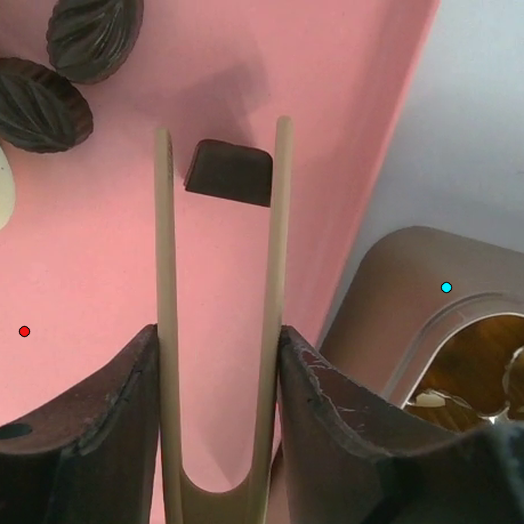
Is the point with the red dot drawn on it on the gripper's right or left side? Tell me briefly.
Looks like left.

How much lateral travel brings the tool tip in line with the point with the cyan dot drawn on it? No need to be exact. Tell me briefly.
About 72 mm right.

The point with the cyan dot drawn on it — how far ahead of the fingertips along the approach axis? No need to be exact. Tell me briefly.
15 mm ahead.

